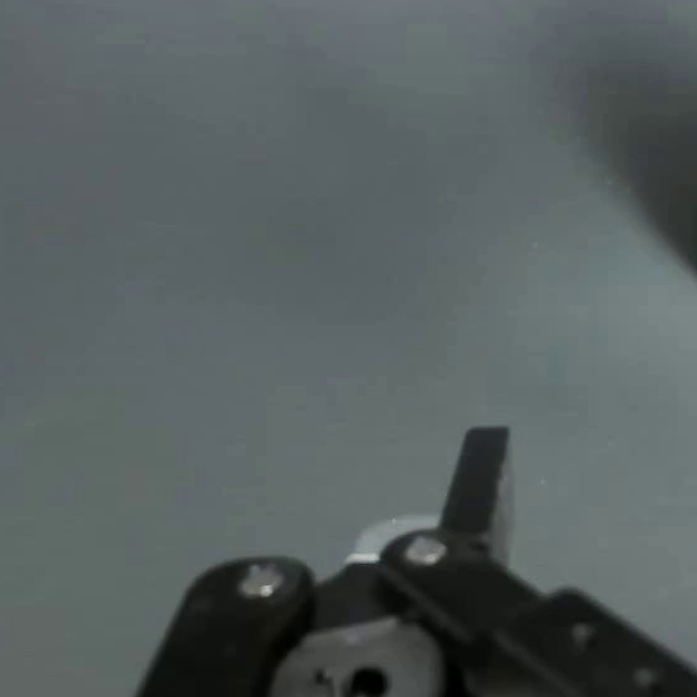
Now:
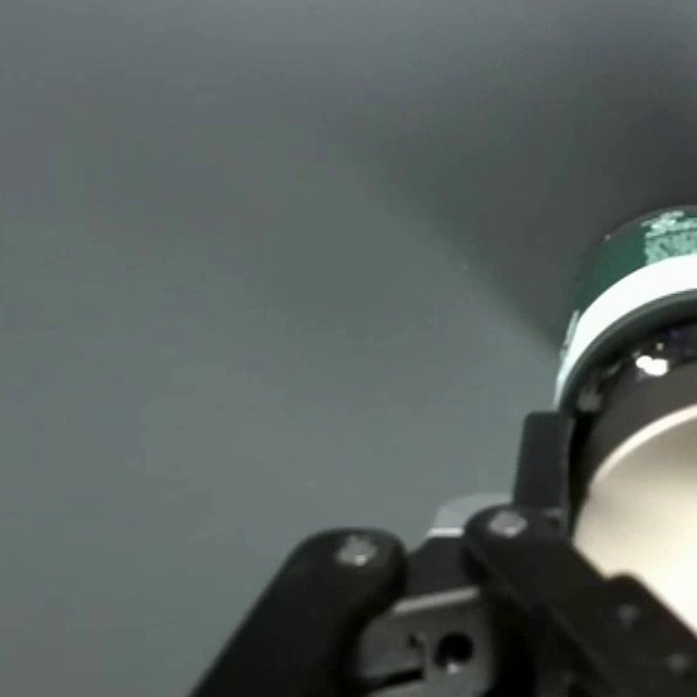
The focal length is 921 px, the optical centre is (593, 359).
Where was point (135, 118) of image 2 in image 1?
[311, 24]
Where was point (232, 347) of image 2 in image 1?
[378, 250]
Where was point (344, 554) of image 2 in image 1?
on the gripper
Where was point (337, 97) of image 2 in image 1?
[505, 14]
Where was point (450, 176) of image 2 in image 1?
[602, 96]
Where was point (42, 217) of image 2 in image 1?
[211, 115]
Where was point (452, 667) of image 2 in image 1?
on the gripper
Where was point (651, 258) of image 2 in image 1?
out of view
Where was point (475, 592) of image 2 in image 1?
on the gripper
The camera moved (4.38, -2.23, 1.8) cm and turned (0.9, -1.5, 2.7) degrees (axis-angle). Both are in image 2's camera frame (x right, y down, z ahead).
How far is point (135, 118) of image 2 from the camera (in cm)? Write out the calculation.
In image 1: (311, 24)
Lens distortion: small
With the camera's turn undone = (311, 24) rotated by (-0.9, 1.5, -2.7) degrees = (324, 56)
Shift in x = 324 - 135 = 189 px
Pixels from centre = 324 - 593 = -269 px
Depth = (focal length × move right - pixels from centre × move ahead) / shift = (921 × 4.38 - (-269) × 1.8) / 189 = (4033.98 - (-484.2)) / 189 = 4518.18 / 189 = 23.9 cm
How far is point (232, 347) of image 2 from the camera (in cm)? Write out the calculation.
In image 1: (378, 250)
Lens distortion: small
With the camera's turn undone = (378, 250) rotated by (-0.9, 1.5, -2.7) degrees = (399, 275)
Shift in x = 399 - 232 = 167 px
Pixels from centre = 399 - 593 = -194 px
Depth = (focal length × move right - pixels from centre × move ahead) / shift = (921 × 4.38 - (-194) × 1.8) / 167 = (4033.98 - (-349.2)) / 167 = 4383.18 / 167 = 26.2 cm
